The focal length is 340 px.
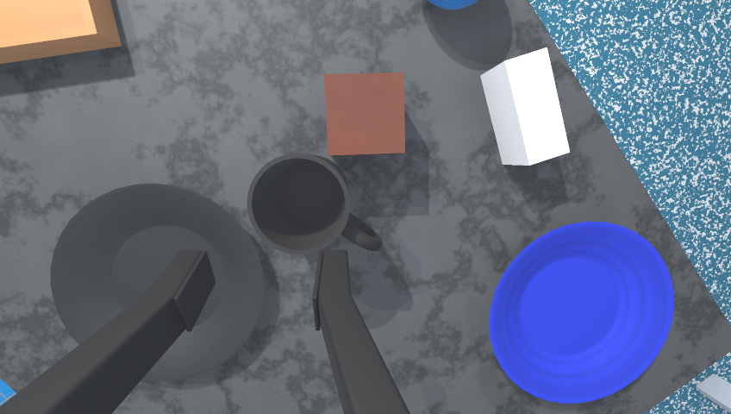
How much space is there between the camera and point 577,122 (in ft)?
1.032

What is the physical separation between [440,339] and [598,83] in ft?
3.794

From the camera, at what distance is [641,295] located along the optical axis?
1.086ft

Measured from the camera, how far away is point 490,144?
1.024 ft

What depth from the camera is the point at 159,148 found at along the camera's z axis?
294mm

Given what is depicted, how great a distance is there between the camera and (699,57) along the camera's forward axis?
1.110 meters

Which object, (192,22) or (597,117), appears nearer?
(192,22)

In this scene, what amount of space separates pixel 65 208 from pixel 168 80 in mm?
145

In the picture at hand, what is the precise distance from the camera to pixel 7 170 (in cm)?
28.9

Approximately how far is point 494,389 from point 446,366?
58 mm

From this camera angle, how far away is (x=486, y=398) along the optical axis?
0.349 meters

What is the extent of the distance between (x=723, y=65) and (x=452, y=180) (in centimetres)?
143.6

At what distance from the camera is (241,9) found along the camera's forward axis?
0.283 metres

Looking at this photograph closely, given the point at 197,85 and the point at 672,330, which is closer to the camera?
the point at 197,85

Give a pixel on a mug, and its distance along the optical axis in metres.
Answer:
[305, 206], 0.305 metres

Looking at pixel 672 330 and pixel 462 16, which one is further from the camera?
pixel 672 330

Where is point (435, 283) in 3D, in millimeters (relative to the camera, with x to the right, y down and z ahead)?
(68, 74, 328)

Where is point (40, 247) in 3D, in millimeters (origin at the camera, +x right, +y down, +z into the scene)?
(-287, 36, 300)

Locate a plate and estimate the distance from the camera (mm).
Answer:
(137, 252), 302 mm

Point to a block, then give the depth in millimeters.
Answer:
(365, 113), 246 millimeters
